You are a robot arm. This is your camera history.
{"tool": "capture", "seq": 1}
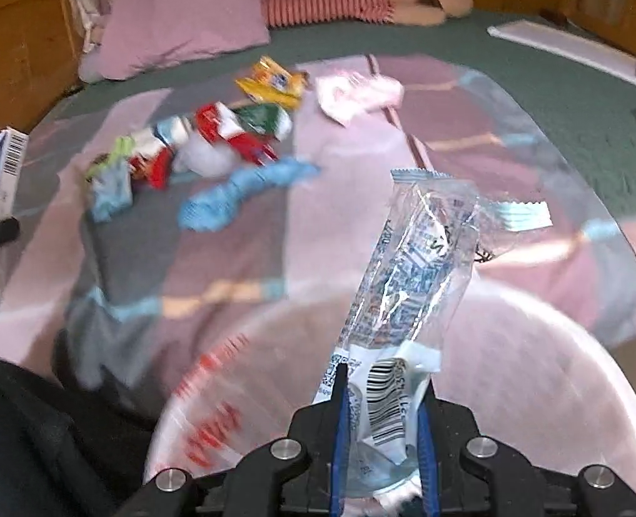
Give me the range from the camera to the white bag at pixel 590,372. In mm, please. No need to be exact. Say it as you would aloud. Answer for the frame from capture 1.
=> One hundred seventy-five millimetres
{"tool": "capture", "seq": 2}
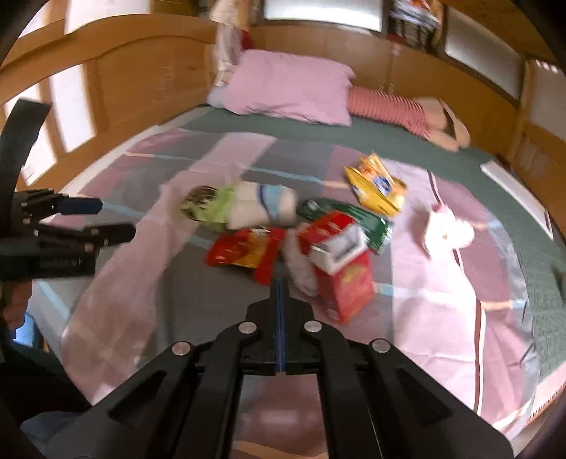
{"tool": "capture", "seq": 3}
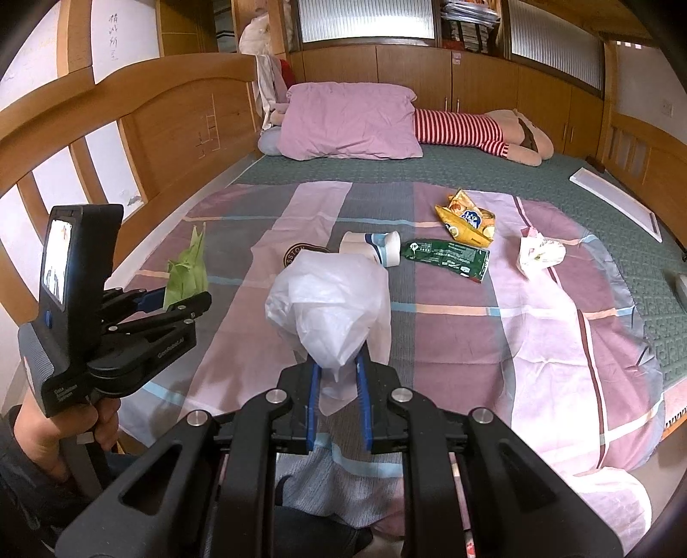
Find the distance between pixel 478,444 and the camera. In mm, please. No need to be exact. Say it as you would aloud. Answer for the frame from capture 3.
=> Fifty-two millimetres
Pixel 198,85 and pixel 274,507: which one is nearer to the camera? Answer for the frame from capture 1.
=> Pixel 274,507
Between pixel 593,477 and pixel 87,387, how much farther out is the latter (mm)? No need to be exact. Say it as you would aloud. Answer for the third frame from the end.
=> Two hundred thirty-seven millimetres
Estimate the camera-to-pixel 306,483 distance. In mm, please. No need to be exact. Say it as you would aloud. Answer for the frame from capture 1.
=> Seventy millimetres
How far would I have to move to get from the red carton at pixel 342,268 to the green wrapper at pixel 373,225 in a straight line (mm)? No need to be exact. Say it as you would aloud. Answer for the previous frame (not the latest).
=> One hundred thirty-five millimetres
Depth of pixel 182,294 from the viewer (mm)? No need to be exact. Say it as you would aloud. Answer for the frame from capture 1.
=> Three hundred twenty-five millimetres
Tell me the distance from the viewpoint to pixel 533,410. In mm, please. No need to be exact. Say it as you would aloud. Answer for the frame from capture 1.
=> Two hundred twenty-five millimetres
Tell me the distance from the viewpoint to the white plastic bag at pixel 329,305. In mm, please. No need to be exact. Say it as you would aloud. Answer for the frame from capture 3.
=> One hundred seven millimetres
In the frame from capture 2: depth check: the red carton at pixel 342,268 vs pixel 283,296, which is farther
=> The red carton at pixel 342,268
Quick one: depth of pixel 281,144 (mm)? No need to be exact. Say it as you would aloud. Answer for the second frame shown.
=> Five hundred twenty-seven millimetres
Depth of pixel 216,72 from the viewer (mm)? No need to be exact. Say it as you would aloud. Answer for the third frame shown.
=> Five hundred ninety-three millimetres
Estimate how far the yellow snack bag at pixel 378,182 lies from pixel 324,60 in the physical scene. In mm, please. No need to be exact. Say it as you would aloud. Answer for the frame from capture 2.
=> Eight hundred twenty-seven millimetres
